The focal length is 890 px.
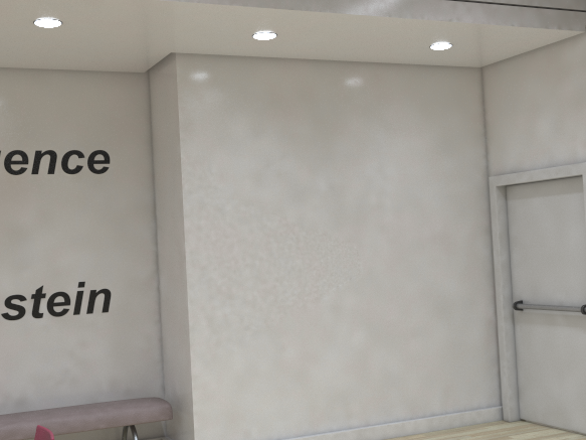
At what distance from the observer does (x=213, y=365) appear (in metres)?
7.62

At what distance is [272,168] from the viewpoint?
7938 millimetres

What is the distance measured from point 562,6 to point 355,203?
98.0 inches

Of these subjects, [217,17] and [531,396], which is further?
[531,396]

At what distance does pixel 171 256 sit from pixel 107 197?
2.76 ft

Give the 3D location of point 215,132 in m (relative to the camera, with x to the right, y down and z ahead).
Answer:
(-0.67, -0.76, 7.73)

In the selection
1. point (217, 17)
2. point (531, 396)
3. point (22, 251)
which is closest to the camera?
point (217, 17)

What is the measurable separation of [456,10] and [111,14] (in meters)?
2.67

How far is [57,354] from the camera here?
7912mm

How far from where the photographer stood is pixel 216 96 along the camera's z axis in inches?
305

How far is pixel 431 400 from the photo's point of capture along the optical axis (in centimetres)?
851

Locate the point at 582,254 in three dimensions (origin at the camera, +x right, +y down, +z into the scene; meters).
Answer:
(2.55, 0.30, 7.82)

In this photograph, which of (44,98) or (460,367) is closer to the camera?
(44,98)

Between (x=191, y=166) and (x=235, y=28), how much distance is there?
135 cm

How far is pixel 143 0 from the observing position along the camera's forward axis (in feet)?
19.6

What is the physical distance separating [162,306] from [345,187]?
201 centimetres

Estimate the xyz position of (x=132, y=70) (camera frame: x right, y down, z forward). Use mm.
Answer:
(-1475, -1365, 8202)

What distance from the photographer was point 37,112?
7.95m

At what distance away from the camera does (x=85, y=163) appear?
319 inches

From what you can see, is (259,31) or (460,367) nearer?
(259,31)

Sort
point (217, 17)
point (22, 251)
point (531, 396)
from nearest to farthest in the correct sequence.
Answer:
point (217, 17) < point (22, 251) < point (531, 396)

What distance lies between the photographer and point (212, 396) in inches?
299

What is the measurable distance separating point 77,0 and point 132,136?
249cm
